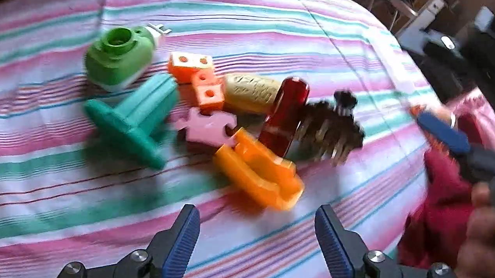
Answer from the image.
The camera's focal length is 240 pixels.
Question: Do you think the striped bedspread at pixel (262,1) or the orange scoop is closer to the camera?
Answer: the orange scoop

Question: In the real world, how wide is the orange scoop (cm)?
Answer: 3.6 centimeters

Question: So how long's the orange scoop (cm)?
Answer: 6.4 centimeters

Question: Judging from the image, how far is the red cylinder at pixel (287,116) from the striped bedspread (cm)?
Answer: 25.2 centimeters

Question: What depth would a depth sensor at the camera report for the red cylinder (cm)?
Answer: 18.9 centimeters

